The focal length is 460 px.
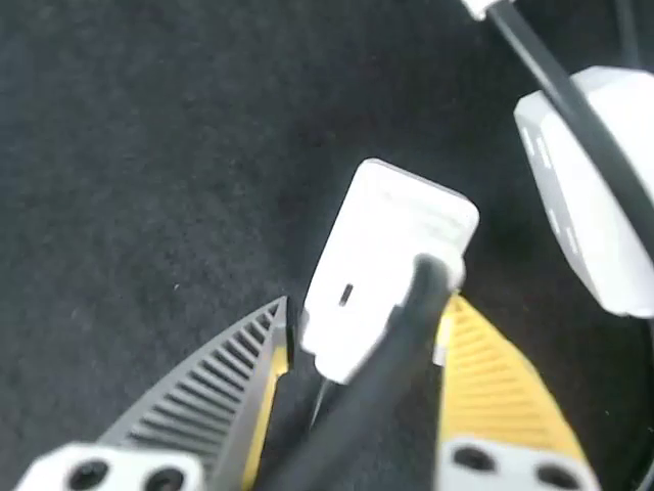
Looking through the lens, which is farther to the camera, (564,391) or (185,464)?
(564,391)

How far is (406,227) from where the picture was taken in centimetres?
10.5

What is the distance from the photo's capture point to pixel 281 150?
12.2cm

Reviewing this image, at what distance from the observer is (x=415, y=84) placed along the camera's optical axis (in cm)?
11.5

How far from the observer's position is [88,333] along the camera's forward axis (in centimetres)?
14.3

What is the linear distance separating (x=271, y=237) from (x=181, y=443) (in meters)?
0.061

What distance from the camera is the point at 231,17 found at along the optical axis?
11.3 centimetres

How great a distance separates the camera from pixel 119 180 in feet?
0.417

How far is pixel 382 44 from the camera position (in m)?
0.112

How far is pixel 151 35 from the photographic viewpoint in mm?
115

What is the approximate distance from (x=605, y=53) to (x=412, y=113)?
46 mm

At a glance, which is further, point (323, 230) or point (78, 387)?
point (78, 387)

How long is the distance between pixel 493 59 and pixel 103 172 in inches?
4.09

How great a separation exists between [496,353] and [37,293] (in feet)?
0.421

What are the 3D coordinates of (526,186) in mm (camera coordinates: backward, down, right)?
(-120, -14, 54)

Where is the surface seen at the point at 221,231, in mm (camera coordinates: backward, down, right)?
(-130, -2, -26)

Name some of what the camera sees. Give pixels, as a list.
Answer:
- black cord [379, 358]

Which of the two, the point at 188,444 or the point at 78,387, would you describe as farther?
the point at 78,387
